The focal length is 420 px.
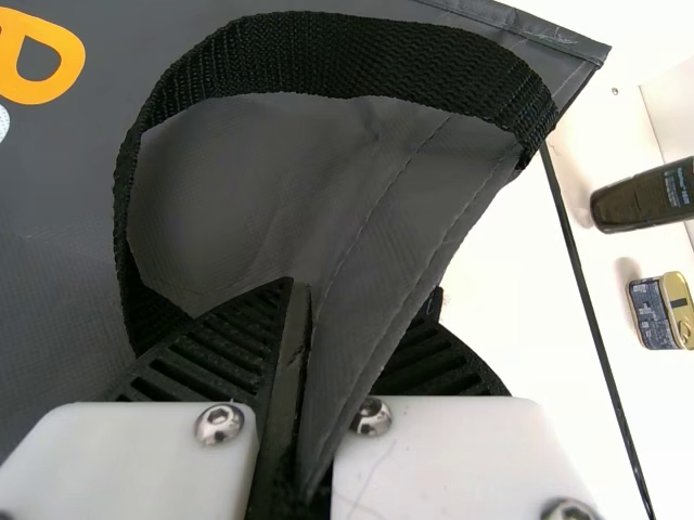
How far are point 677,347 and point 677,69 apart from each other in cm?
45.9

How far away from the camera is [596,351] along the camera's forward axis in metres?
0.517

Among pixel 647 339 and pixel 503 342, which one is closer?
pixel 503 342

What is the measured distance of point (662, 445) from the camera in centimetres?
53.0

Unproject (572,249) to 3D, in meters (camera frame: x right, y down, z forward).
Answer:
(0.289, -0.005, 0.541)

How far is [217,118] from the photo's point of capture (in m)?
0.192

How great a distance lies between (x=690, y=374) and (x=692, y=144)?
0.363 meters

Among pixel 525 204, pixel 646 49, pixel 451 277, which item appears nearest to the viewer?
pixel 451 277

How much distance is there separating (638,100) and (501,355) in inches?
22.19

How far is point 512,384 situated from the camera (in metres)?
0.444

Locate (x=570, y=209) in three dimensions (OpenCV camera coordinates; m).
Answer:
(0.298, -0.058, 0.560)

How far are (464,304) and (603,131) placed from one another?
41.2 centimetres

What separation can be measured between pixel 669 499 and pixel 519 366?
0.276 metres

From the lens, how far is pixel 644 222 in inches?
20.49

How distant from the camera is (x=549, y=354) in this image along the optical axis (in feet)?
1.570

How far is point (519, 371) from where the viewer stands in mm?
453

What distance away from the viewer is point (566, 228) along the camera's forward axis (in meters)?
0.547

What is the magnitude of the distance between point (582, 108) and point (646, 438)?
46.1 cm

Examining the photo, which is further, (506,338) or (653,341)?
(653,341)

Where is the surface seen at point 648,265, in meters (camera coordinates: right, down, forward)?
(0.441, 0.019, 0.611)

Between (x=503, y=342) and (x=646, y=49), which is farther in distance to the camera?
(x=646, y=49)

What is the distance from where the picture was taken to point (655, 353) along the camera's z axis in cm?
57.0

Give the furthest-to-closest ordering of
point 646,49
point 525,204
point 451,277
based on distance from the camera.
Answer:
point 646,49 → point 525,204 → point 451,277
